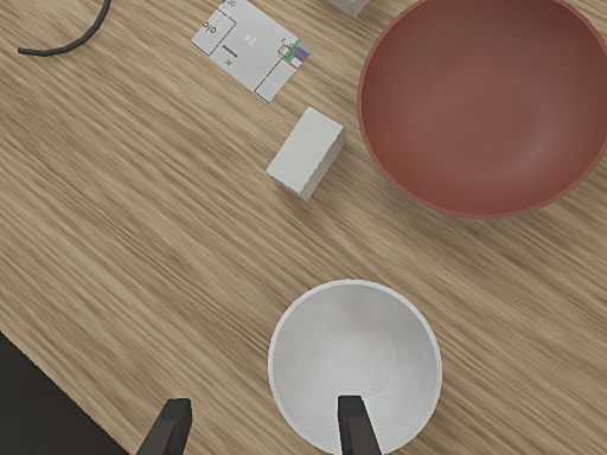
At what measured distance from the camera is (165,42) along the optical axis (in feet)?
1.166

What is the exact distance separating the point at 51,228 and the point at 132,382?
140mm

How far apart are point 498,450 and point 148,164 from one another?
0.318 metres

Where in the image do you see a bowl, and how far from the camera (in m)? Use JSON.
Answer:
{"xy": [355, 359], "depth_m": 0.296}

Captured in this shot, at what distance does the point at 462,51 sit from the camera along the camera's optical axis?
0.307 metres

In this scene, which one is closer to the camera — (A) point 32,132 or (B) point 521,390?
(B) point 521,390

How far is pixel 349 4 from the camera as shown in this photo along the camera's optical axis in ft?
1.036

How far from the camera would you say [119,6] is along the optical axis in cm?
36.7

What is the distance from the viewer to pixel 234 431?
1.011 feet

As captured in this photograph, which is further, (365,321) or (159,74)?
(159,74)

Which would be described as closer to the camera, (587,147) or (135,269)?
(587,147)

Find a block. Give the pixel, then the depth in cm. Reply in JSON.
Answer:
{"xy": [307, 153], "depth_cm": 29.3}

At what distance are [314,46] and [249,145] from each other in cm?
9.0

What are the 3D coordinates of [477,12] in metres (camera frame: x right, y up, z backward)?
(0.117, 0.144, -0.294)

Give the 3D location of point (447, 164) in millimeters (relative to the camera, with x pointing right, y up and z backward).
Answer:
(99, 44, -302)

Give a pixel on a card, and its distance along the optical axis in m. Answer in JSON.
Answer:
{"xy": [251, 47], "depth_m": 0.341}

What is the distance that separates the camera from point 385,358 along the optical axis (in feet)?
0.961

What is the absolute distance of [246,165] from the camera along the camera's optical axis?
331mm

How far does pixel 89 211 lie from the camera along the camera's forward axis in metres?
0.348

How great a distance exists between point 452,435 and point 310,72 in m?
0.272
